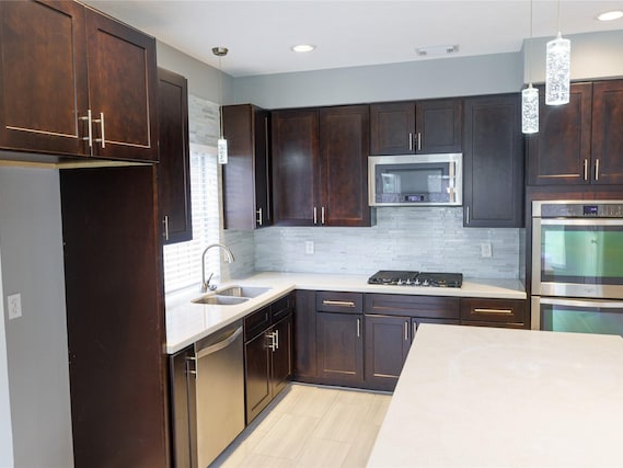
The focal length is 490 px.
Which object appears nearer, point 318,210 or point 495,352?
point 495,352

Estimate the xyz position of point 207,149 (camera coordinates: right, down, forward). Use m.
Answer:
(-0.79, -0.64, 3.79)

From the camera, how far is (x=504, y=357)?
2052mm

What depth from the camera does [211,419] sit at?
8.96 feet

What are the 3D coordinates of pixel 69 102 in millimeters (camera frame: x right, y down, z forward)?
(-883, -480, 1825)

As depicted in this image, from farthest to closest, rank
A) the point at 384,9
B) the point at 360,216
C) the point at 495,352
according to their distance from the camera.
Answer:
the point at 360,216, the point at 384,9, the point at 495,352

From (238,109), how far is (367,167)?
43.8 inches

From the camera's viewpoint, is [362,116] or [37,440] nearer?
[37,440]

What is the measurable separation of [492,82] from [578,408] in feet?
8.80

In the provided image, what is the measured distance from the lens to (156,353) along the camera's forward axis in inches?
92.8

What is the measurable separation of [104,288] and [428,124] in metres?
2.56

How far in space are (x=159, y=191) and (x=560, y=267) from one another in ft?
8.55

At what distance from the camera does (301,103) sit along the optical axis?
4.06m

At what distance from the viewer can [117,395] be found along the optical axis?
2.46 meters

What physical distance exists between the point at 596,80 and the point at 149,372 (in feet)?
10.5

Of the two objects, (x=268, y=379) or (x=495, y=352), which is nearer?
(x=495, y=352)

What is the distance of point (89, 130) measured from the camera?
6.26 ft

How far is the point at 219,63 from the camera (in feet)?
12.4

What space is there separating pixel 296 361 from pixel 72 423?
1761 mm

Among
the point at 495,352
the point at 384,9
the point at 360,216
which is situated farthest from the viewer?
the point at 360,216

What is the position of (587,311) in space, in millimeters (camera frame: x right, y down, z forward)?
(1830, 515, 3239)

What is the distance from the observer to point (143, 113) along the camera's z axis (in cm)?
221

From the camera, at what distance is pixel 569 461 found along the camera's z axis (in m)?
1.25
